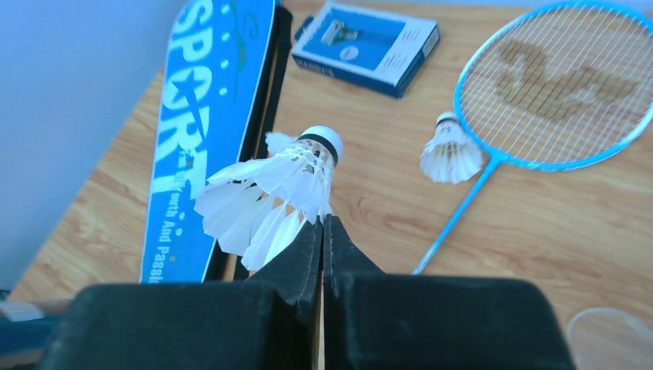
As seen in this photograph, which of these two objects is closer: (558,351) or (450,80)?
(558,351)

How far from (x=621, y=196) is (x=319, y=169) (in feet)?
1.123

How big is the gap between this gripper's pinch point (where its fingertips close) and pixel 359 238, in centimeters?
24.9

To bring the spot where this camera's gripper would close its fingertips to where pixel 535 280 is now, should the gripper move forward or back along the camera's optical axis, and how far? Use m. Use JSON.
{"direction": "forward", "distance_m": 0.168}

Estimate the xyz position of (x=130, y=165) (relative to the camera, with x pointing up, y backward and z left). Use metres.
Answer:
(0.031, -0.564, 0.331)

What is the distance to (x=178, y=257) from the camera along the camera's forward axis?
0.439 meters

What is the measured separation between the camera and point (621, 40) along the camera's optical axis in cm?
37.8

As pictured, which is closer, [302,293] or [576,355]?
[302,293]

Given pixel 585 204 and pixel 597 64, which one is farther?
pixel 597 64

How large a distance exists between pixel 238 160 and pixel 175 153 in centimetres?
12.2

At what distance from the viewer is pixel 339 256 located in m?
0.095

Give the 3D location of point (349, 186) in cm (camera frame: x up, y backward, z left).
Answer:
(-0.5, -41.9, -3.3)

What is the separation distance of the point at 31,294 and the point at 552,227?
73.3 cm

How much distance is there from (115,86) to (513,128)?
696mm

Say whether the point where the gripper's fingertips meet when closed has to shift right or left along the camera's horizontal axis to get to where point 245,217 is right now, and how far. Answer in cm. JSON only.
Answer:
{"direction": "left", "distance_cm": 3.0}

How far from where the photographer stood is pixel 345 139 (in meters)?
0.449

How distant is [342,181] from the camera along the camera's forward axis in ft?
1.394

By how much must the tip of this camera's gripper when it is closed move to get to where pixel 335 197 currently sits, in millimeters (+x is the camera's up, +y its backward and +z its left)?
(0, -270, -21)

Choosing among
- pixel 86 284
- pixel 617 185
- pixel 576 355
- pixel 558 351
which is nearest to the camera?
pixel 558 351

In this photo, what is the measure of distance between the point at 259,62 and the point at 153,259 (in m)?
0.338

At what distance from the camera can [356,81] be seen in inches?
18.25

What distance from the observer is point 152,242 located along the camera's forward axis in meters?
0.462

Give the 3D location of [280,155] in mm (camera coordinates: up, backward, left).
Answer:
(13, -150, 19)

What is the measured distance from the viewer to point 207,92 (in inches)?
21.70

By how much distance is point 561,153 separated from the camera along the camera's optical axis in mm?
350

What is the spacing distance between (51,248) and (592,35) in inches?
33.12

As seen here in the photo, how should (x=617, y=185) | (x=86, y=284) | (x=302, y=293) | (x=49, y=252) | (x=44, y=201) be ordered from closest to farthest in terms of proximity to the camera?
(x=302, y=293) → (x=617, y=185) → (x=86, y=284) → (x=49, y=252) → (x=44, y=201)
